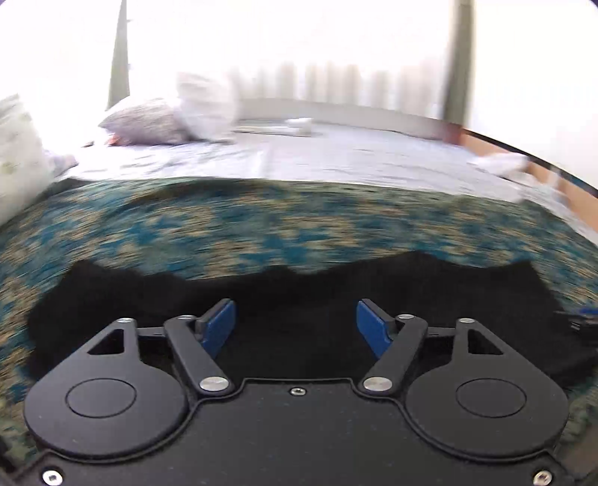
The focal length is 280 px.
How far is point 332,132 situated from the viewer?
53.80 inches

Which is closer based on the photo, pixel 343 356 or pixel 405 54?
pixel 343 356

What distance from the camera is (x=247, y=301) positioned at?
0.251 metres

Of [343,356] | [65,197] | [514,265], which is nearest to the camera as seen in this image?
[343,356]

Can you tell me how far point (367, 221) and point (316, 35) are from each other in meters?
1.475

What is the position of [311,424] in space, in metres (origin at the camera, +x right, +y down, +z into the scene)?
(0.003, 0.039, 0.048)

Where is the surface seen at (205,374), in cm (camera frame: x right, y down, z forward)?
(-2.4, 3.6, 6.3)

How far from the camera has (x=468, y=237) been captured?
18.46 inches

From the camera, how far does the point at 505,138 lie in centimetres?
112.6

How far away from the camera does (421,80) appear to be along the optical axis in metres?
1.509

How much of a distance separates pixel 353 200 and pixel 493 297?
0.339 meters

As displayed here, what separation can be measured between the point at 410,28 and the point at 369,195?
1.552 meters

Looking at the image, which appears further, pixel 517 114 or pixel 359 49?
pixel 359 49

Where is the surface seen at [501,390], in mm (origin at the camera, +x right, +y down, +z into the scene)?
(50, 38, 48)

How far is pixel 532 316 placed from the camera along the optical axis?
26.7cm

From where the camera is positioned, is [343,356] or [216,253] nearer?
[343,356]

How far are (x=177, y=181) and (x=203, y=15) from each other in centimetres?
149.5

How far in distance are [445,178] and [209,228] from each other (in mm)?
759

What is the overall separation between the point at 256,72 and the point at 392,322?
68.36 inches

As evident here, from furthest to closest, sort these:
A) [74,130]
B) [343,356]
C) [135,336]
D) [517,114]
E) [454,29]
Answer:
[454,29] → [74,130] → [517,114] → [343,356] → [135,336]

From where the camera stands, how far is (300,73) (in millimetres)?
1489

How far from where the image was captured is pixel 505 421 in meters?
0.038

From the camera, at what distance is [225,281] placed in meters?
0.255
